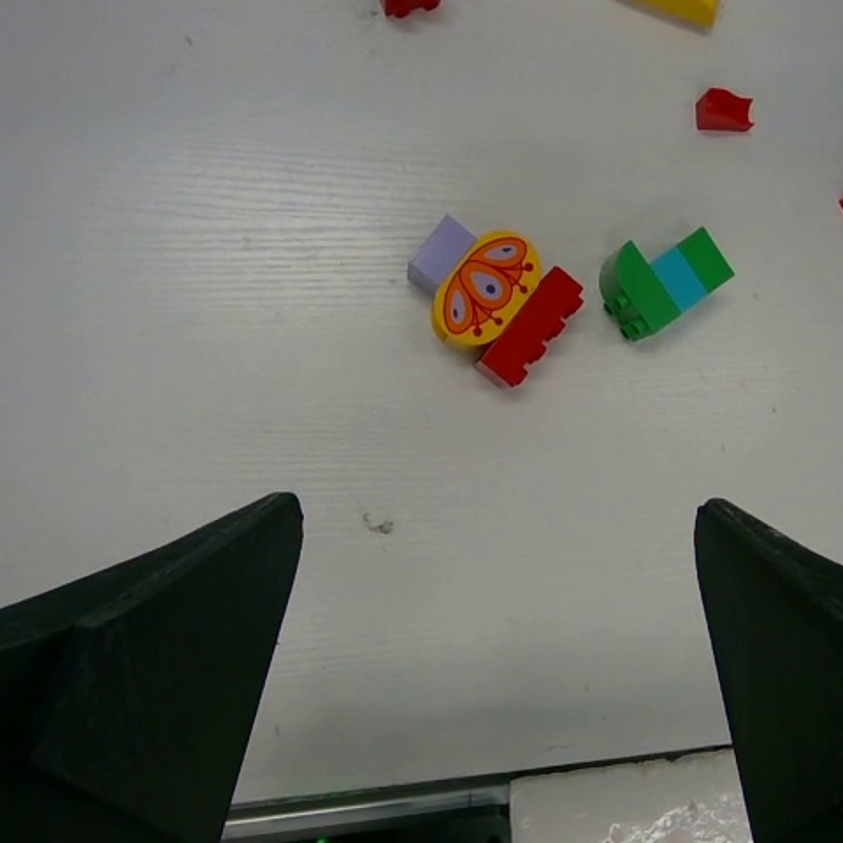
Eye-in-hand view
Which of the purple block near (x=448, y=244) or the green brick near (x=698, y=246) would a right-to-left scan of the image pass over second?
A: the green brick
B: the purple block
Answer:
B
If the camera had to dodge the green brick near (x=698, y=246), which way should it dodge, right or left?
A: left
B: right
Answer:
A
